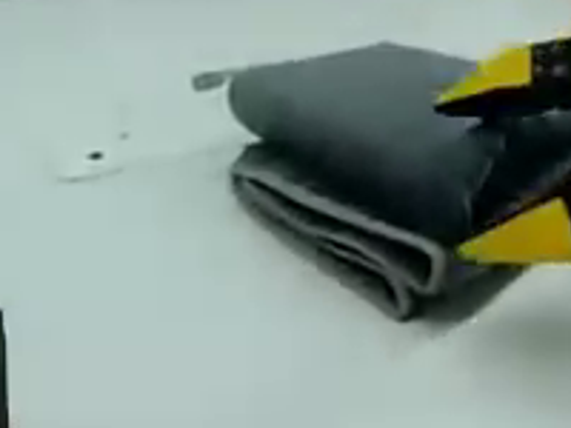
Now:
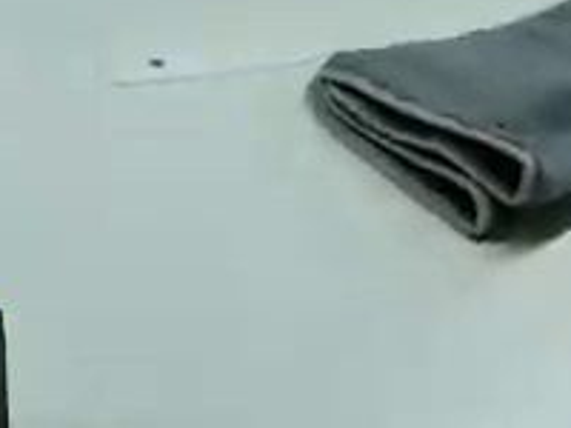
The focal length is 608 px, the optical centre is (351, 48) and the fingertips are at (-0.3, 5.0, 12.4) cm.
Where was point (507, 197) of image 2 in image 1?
[421, 280]
